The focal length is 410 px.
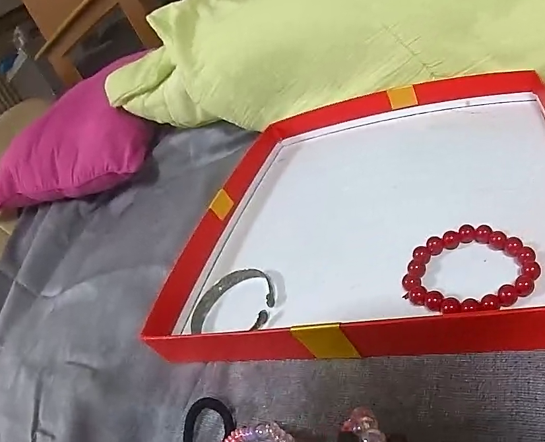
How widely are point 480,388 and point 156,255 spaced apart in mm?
335

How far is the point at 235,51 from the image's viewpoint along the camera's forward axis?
1.484ft

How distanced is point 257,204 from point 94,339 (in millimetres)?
197

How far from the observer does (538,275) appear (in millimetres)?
157

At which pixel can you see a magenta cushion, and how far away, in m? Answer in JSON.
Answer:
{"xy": [63, 151], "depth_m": 0.644}

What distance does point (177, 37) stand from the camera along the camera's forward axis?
51.4 centimetres

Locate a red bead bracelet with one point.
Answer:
(472, 269)

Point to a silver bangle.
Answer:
(238, 299)

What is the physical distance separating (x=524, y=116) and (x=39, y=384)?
20.65 inches

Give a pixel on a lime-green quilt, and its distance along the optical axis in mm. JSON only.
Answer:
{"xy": [459, 45], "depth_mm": 339}

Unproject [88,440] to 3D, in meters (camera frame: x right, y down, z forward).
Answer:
(-0.146, 0.146, 0.247)

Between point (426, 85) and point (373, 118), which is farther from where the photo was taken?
point (373, 118)

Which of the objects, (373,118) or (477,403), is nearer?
(477,403)

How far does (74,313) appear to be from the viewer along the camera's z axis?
1.397 feet

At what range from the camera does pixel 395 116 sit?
0.367 metres

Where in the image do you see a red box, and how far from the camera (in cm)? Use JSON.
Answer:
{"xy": [492, 335], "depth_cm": 14.1}

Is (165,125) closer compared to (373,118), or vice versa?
(373,118)

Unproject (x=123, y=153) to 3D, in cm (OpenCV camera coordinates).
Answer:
(-23.7, -11.8, 60.9)

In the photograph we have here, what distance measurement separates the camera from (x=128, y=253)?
453 mm

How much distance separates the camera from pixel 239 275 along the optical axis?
11.03 inches

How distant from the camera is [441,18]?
0.342m

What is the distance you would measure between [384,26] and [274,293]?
0.294 m
